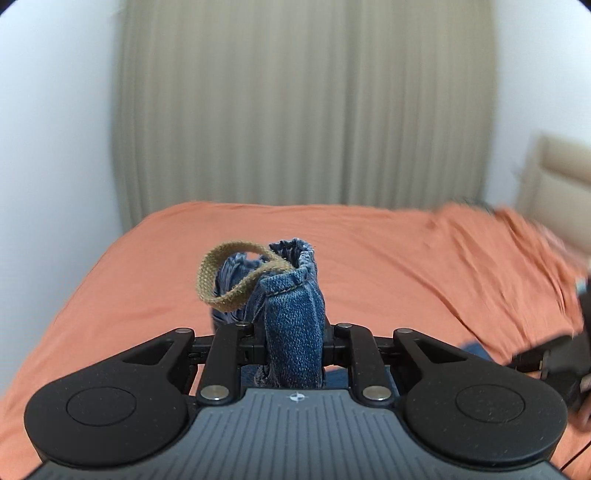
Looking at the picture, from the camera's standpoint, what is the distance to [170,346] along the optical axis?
0.283 ft

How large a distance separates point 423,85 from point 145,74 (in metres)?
1.606

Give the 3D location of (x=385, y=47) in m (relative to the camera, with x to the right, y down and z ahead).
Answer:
(0.511, -1.160, 1.223)

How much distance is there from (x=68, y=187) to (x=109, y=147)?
0.403m

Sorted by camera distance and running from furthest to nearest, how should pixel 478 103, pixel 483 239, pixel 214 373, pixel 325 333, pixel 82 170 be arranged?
pixel 478 103, pixel 82 170, pixel 483 239, pixel 325 333, pixel 214 373

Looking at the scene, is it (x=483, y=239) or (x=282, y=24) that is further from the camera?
(x=282, y=24)

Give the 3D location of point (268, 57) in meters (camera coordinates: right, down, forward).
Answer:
(-0.145, -0.993, 1.183)

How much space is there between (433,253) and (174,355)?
792 millimetres

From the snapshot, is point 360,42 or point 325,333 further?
point 360,42

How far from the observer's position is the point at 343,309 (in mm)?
505

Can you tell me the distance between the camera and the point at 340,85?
1295 millimetres

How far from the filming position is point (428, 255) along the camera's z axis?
0.718 meters

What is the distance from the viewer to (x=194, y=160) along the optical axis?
132.9 cm

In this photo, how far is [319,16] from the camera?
111.3 cm

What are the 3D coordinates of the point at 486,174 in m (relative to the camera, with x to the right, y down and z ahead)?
(1.444, -0.571, 1.688)

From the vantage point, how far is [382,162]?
151.9 cm

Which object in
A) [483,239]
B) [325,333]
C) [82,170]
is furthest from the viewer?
[82,170]

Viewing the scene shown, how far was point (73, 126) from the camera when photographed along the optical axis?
81.7 centimetres

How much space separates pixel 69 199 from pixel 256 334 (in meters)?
1.232

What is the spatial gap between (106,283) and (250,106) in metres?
1.143

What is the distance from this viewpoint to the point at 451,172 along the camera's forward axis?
64.12 inches

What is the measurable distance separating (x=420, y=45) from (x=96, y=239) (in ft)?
6.975

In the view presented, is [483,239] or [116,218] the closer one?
[483,239]
